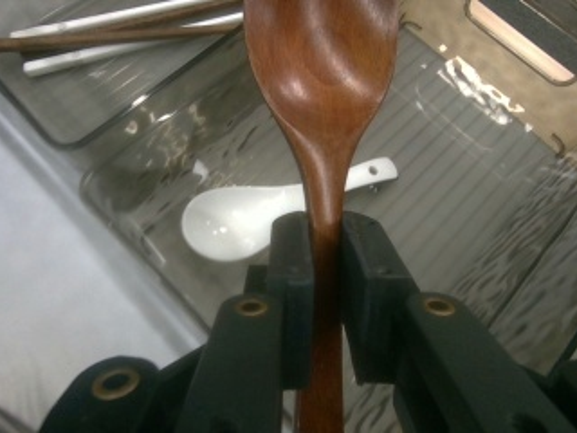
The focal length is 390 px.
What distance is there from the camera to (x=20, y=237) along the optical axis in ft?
0.72

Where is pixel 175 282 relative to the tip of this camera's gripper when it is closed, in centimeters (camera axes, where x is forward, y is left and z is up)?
(10.6, 7.1, -3.0)

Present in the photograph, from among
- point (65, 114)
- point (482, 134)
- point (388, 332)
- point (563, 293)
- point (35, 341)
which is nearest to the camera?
point (388, 332)

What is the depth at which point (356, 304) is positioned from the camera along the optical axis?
0.08 metres

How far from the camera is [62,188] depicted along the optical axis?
0.23 metres

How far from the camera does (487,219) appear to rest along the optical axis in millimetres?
249

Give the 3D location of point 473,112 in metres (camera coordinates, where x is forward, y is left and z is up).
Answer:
(0.274, -0.130, 0.073)

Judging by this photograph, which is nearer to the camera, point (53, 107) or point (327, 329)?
point (327, 329)

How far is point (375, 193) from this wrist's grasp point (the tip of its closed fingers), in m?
0.14

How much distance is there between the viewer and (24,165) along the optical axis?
0.768 ft

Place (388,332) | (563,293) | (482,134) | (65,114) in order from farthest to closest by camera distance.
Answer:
(482,134)
(65,114)
(563,293)
(388,332)

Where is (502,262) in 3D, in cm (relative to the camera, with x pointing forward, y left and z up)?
(22.6, -12.3, -2.7)

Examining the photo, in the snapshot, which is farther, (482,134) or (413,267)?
(482,134)

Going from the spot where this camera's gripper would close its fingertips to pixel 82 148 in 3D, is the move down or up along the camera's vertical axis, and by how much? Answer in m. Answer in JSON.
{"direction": "up", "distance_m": 0.034}

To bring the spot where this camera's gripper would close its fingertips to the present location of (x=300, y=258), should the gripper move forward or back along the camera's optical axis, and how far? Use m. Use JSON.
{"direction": "back", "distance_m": 0.033}

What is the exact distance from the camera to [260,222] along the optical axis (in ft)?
0.71

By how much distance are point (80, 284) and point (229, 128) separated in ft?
0.41

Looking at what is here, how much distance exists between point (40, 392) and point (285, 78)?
206 millimetres

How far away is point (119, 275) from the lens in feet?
0.71

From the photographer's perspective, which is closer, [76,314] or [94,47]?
[76,314]

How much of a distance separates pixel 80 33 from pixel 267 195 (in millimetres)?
169

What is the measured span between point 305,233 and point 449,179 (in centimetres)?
19.6

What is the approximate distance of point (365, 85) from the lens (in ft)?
0.27

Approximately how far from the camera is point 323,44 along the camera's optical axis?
0.259 ft

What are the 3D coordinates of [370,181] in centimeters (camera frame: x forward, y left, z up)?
(23.4, -4.9, 2.1)

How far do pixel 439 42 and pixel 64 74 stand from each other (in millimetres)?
263
